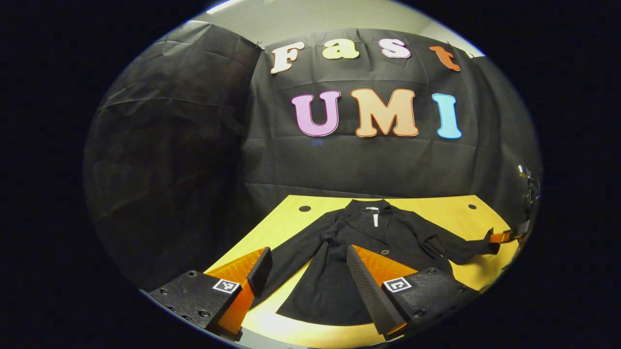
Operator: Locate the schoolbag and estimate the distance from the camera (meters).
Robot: I can't tell, because I don't see any schoolbag.
